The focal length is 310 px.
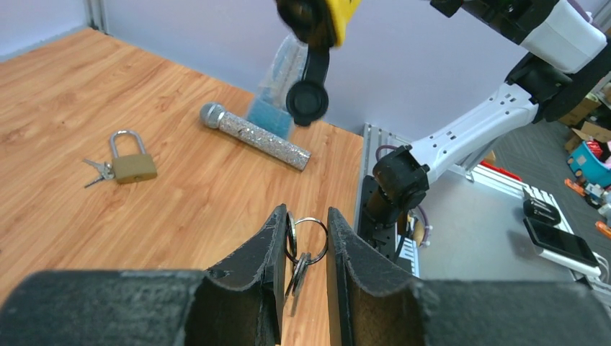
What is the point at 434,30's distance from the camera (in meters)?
0.656

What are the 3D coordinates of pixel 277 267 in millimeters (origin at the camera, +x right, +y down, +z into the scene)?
(-9, 23, 79)

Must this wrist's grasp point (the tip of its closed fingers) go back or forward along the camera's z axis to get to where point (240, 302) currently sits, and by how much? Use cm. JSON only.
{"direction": "back", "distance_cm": 10.5}

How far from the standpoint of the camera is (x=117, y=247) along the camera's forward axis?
407mm

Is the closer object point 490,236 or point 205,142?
point 205,142

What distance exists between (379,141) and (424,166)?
12.33 inches

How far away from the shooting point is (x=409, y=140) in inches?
33.20

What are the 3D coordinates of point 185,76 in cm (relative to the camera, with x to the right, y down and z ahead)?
(-29.1, -23.1, 71.7)

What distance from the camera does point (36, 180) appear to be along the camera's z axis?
433 millimetres

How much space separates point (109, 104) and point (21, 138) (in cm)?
14.7

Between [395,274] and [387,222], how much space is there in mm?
514

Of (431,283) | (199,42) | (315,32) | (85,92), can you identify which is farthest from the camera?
(199,42)

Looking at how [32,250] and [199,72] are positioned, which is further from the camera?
[199,72]

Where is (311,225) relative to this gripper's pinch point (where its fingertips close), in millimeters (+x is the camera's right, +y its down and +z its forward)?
(2, 67, 388)

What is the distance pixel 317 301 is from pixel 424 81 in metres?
0.558

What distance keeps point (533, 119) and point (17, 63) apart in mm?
904

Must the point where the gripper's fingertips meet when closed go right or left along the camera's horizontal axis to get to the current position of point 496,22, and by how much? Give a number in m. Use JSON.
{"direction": "right", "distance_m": 0.184}

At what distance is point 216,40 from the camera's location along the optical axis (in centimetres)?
76.0

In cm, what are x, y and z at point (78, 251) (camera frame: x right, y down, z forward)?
(-29.3, 9.5, 38.8)

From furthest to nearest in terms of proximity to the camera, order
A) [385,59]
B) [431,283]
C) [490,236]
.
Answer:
1. [385,59]
2. [490,236]
3. [431,283]

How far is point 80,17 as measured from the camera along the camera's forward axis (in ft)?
2.408

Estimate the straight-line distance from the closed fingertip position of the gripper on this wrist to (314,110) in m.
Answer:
0.053

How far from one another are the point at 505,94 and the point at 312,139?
378mm

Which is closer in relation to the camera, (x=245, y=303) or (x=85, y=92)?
(x=245, y=303)

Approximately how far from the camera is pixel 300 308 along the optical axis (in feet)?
1.411

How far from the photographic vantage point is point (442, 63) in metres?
0.696

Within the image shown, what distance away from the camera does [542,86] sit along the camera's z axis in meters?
0.451
